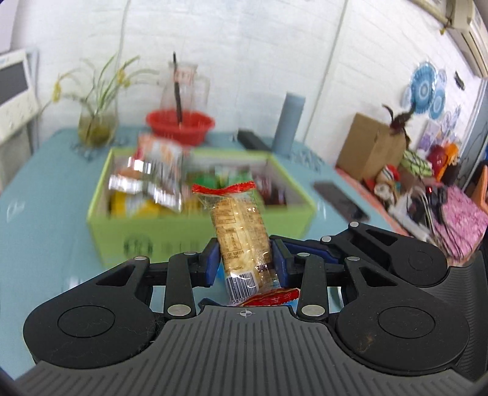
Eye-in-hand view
If the camera's axes are x right, y down, z forward, what are the coordinates of the phone relative to the camera, in inches? Answer: (7.8, 0.1, 21.1)
In inches, what is the displacement from the camera's optical center to the grey cylinder? Use the axes x right, y down, z forward. Answer: (5.0, -9.6, 23.4)
